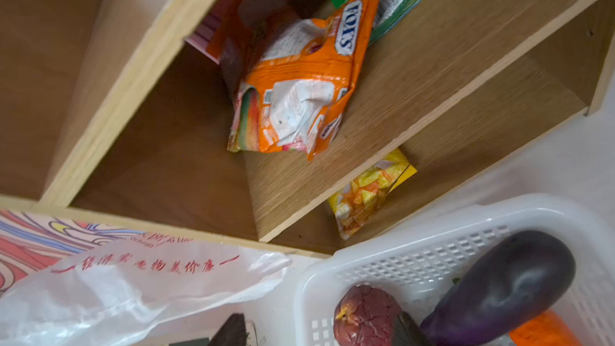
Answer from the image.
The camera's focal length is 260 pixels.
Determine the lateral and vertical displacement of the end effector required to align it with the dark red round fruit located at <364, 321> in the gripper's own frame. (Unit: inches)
right 1.8 in and down 5.8 in

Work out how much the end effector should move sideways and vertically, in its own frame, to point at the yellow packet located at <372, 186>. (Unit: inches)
right 2.8 in and down 3.0 in

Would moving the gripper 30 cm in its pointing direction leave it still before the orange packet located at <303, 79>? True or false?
false

